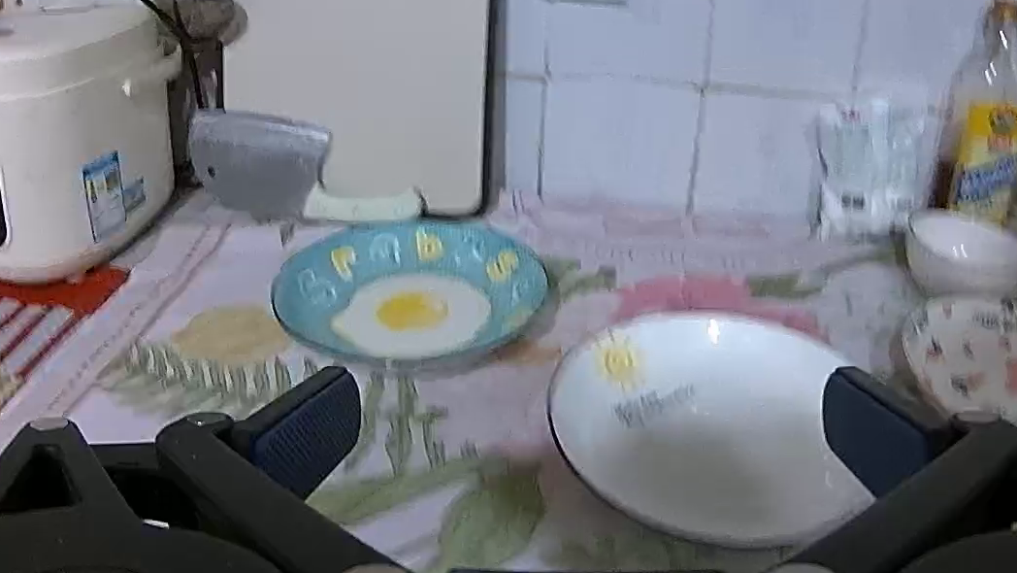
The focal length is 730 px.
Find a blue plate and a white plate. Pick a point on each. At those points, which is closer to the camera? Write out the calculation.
Blue plate: pixel (406, 290), depth ≈ 57.3 cm
White plate: pixel (1003, 356), depth ≈ 50.8 cm
Comparison: 50.8 < 57.3
Answer: white plate
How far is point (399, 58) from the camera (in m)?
0.637
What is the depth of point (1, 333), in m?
0.447
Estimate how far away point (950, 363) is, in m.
0.504
